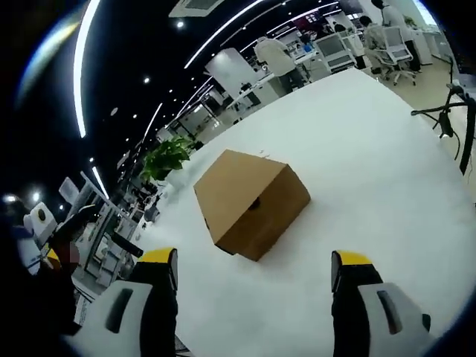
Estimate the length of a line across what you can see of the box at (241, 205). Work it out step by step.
Real span ~ 15.4 cm
Endpoints: (212, 240), (278, 162)
Span in the image = sqrt((278 - 212)**2 + (240 - 162)**2) = 102 px
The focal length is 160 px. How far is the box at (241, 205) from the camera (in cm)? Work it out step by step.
Depth = focal length * real span / span in the image = 160 * 15.4 / 102 = 24.2 cm
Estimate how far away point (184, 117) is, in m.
5.907
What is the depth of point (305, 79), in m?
2.297
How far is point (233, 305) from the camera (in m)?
0.207
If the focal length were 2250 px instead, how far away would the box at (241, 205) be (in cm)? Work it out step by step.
Depth = focal length * real span / span in the image = 2250 * 15.4 / 102 = 339.7 cm
